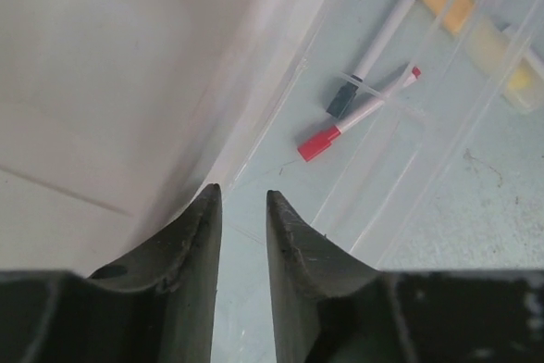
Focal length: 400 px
Distance of the yellow highlighter from the gripper fingertips? Answer: 238 mm
Tell me the gap between the fingertips and the red-capped marker at (312, 148). Answer: 164 mm
